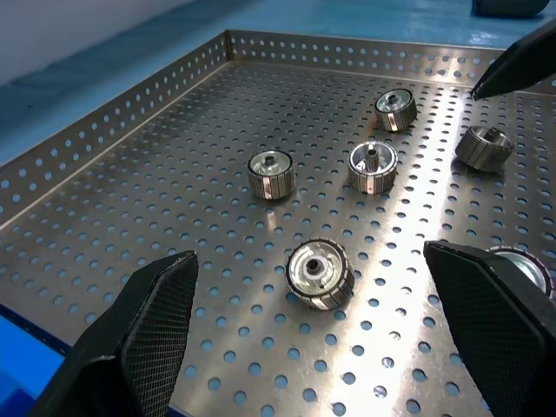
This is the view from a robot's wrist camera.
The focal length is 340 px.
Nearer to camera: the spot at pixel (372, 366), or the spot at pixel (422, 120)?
The spot at pixel (372, 366).
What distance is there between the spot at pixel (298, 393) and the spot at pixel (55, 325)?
roughly 151 millimetres
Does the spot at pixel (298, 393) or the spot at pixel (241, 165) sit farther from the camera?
It would be the spot at pixel (241, 165).
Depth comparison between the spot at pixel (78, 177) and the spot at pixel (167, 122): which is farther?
The spot at pixel (167, 122), by depth.
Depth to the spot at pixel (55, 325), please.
I'd estimate 203 millimetres.
